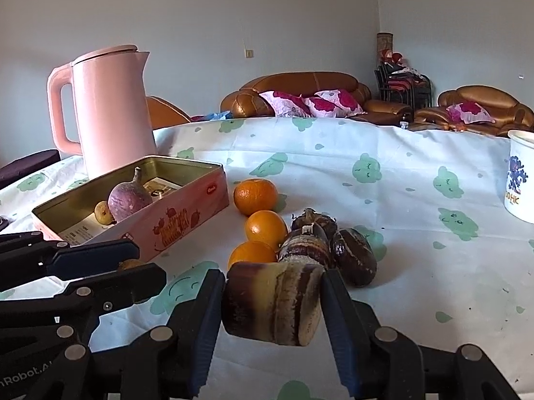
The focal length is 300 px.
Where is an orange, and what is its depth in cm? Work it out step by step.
Location: (255, 193)
Edge pixels: (234, 202), (276, 189)
Size in pixels = sqrt((276 - 234)^2 + (202 - 189)^2) = 44 px
True size: about 4.7 cm
Distance = focal length * true size / size in pixels = 300 * 4.7 / 44 = 32.0 cm
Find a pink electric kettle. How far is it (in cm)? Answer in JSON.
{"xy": [104, 78], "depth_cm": 38.4}
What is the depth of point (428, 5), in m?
3.18
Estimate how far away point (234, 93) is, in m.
2.81
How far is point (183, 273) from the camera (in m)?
0.23
